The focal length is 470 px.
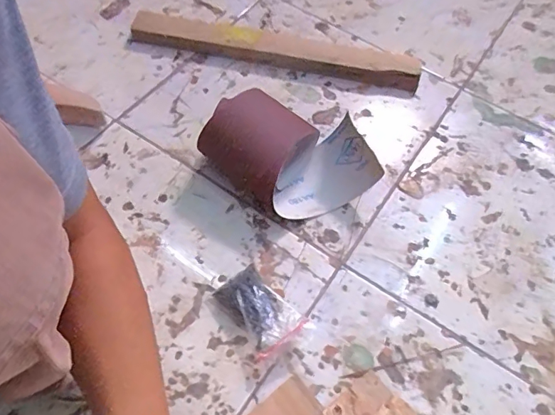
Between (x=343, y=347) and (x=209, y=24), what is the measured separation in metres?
0.575

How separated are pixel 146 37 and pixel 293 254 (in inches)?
18.12

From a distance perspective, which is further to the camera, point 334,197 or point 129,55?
point 129,55

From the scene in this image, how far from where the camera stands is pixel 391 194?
67.2 cm

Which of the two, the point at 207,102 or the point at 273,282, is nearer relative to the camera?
the point at 273,282

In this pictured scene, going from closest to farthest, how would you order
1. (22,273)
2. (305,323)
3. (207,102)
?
1. (22,273)
2. (305,323)
3. (207,102)

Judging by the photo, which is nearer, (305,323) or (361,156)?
(305,323)

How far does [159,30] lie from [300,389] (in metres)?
0.628

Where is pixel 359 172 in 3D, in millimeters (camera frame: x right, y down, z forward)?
(113, -49, 647)

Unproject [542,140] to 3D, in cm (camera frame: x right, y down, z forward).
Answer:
(41.7, -10.6, 73.9)

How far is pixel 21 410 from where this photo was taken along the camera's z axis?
50.4 cm

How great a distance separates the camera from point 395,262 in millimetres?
618

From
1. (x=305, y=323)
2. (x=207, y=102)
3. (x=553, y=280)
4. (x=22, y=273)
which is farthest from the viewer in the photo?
(x=207, y=102)

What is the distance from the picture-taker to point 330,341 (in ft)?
1.841

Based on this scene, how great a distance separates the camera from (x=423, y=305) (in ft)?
1.940

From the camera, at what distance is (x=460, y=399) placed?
0.537 meters

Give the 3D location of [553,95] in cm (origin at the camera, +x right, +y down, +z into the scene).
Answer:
(45.8, -18.6, 78.1)

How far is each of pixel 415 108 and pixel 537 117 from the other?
0.202 meters

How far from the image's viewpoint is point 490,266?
0.625 m

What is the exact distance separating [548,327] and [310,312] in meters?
0.298

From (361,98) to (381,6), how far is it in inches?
9.11

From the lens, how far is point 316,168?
0.668 meters

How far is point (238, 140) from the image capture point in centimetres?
59.4
